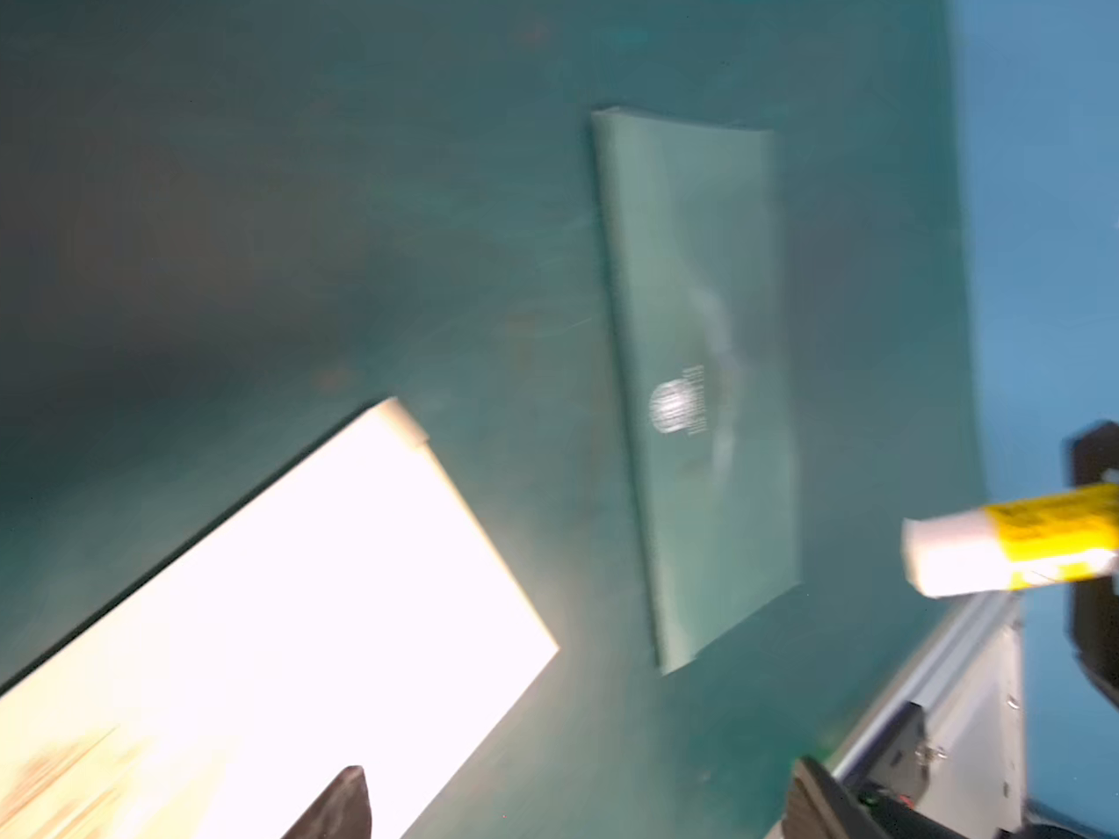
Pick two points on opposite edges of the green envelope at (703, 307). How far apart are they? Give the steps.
Actual size ≈ 21.8 cm
Opposite edges: (682, 122), (739, 620)
Size in pixels = √((739 - 682)² + (620 - 122)²) = 501 px
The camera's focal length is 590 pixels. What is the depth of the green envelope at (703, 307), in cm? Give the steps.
Distance from the camera = focal length · actual size / size in pixels = 590 · 21.8 / 501 = 25.7 cm
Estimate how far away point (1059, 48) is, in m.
0.376
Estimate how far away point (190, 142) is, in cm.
14.7
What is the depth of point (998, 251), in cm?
43.1
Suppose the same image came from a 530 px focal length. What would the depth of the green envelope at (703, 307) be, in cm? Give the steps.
Distance from the camera = focal length · actual size / size in pixels = 530 · 21.8 / 501 = 23.1 cm
